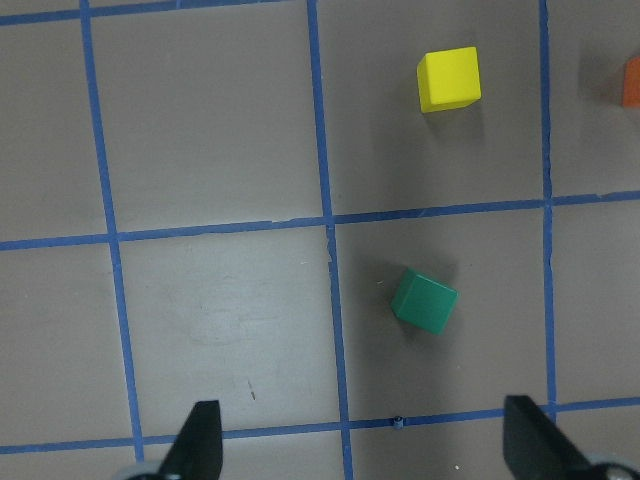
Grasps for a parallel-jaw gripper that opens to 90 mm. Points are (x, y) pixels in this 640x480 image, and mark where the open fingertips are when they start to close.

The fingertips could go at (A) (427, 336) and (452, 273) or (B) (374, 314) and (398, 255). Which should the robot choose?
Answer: A

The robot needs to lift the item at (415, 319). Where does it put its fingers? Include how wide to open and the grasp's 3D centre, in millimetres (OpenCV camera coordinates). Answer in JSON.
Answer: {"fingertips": [[409, 327], [433, 267]], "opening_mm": 69, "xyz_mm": [106, 60, 495]}

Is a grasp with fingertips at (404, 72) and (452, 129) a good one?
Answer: No

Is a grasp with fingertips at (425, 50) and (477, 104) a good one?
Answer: Yes

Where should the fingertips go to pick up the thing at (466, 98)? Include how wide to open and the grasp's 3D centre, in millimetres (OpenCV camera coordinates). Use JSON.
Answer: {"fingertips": [[444, 43], [447, 121]], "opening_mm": 78, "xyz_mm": [126, -163, 475]}

